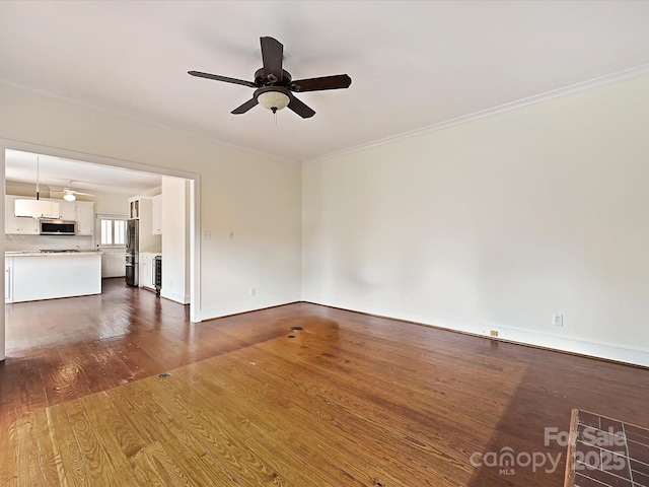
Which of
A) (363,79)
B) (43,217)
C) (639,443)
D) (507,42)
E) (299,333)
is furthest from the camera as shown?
(43,217)

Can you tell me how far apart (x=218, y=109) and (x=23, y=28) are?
1.64 metres

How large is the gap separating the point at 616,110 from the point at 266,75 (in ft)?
11.1

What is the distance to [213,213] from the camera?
15.2ft

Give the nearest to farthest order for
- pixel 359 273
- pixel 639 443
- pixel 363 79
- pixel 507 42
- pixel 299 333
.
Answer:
1. pixel 639 443
2. pixel 507 42
3. pixel 363 79
4. pixel 299 333
5. pixel 359 273

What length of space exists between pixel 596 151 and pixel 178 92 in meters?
4.35

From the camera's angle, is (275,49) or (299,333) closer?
(275,49)

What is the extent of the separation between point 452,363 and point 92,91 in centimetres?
464

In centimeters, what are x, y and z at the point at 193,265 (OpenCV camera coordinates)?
(-196, 33, 444)

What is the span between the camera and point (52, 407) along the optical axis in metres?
2.16

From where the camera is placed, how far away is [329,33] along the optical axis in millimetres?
2271

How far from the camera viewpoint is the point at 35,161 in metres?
5.74

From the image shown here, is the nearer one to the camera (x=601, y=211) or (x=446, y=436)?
(x=446, y=436)

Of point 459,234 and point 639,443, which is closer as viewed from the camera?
point 639,443

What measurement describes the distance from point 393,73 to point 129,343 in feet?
13.5

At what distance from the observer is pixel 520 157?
3473 mm

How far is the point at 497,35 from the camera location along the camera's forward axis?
2.29m

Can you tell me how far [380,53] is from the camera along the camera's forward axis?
2.50 meters

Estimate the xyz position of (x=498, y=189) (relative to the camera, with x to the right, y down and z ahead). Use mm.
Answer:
(2128, -664, 3645)

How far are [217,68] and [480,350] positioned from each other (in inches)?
155

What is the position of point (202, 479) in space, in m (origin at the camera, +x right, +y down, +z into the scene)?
(-0.62, 1.21, 1.52)

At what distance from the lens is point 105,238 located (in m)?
9.40

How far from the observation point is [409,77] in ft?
9.43
